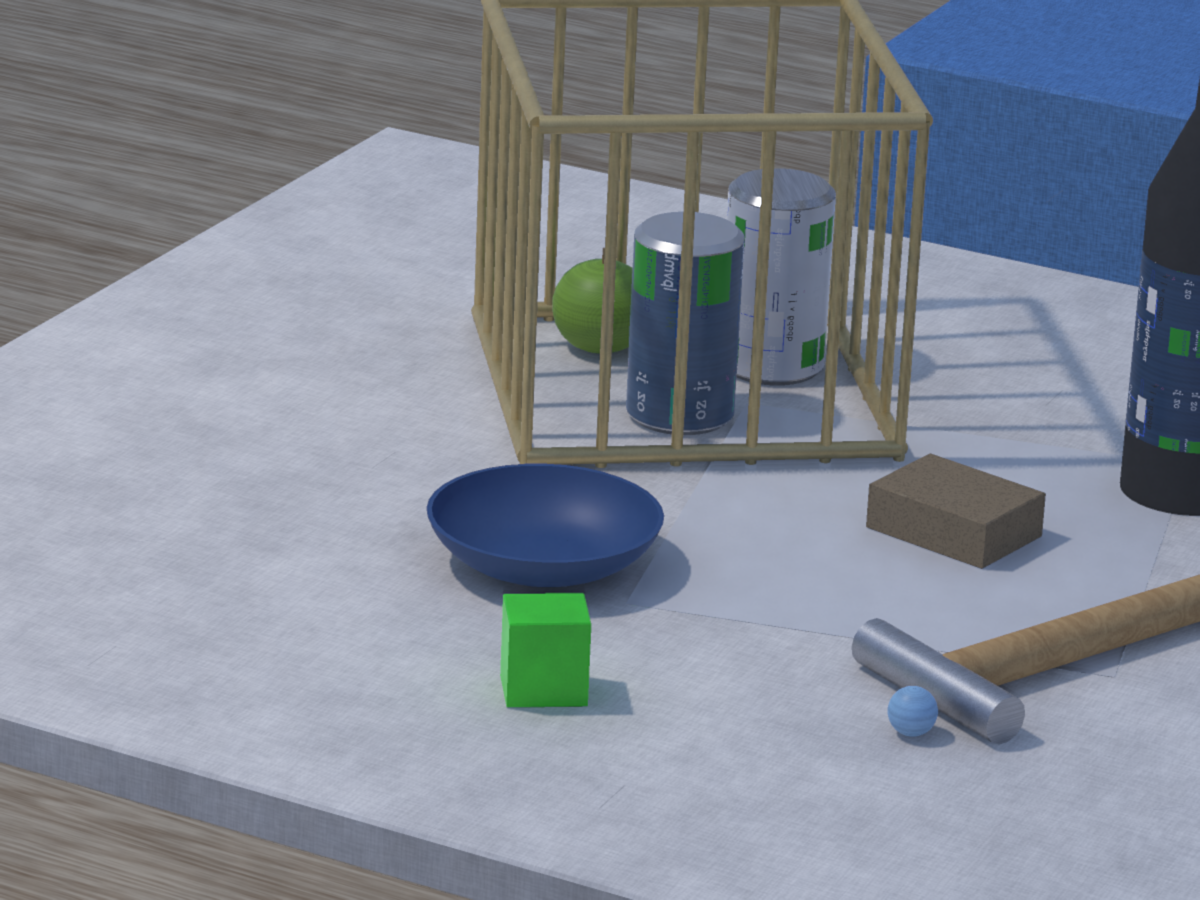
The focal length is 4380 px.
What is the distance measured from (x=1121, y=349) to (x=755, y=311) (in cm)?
33.5

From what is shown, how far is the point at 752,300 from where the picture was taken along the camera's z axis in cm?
269.2

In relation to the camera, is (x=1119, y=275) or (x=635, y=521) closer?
(x=635, y=521)

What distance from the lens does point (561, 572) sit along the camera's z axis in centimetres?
239.7

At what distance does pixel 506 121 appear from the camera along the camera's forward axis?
263.9cm

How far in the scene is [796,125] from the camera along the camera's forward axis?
251.6cm

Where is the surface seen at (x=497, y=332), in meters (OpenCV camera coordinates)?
(-0.063, -0.072, 2.694)

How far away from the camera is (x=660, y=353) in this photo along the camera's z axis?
2616 millimetres

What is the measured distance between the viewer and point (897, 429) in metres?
2.607

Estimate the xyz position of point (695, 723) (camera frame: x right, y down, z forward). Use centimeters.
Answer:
(5.0, 14.3, 229.2)

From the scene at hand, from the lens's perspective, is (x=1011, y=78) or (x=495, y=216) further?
(x=1011, y=78)

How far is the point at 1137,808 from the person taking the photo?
2.225 meters

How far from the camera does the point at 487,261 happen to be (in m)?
2.725

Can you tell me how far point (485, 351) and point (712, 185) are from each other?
7.015 ft

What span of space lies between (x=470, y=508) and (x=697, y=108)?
1.271 ft

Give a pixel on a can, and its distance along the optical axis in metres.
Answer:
[787, 272], 2.680 metres

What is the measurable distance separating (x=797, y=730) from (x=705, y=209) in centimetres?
77.4

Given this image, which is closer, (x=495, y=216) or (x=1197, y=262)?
(x=1197, y=262)
